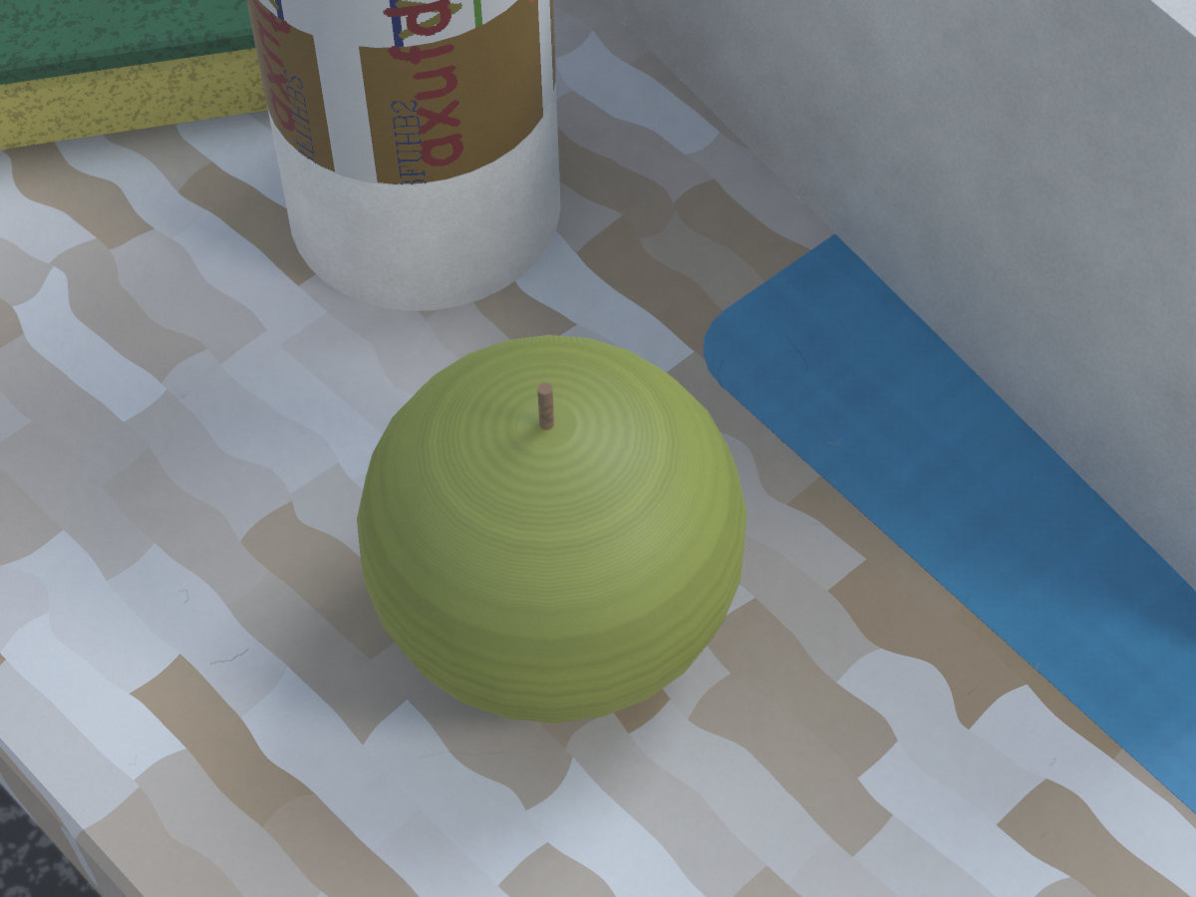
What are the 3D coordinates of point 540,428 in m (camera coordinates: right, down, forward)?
(-0.010, -0.003, 0.379)

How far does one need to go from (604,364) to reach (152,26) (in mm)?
159

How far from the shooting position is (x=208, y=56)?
0.493m

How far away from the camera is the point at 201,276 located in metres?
0.483

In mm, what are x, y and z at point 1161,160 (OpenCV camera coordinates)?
(95, -48, 376)

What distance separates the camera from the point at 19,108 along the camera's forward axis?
49.3cm

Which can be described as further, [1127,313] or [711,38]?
[711,38]

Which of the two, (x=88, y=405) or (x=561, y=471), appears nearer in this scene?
(x=561, y=471)

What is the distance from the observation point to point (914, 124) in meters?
0.437

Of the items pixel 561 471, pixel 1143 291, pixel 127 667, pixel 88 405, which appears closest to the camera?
pixel 561 471

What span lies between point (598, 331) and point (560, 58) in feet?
0.266

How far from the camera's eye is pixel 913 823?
1.334ft

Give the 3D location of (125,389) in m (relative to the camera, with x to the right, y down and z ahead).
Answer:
(-0.098, -0.012, 0.466)

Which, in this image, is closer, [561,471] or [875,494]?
[561,471]

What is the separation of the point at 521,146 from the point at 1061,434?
123mm

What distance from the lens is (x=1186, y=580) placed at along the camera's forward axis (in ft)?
1.427

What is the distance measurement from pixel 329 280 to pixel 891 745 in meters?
0.158

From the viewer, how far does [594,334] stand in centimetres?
47.2

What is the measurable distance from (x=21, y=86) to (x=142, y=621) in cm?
13.1

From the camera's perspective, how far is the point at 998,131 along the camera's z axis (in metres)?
0.413

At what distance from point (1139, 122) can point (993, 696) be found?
113 mm

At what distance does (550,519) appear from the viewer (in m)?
0.372

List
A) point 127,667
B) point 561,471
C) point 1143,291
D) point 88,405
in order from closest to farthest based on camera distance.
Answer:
point 561,471
point 1143,291
point 127,667
point 88,405
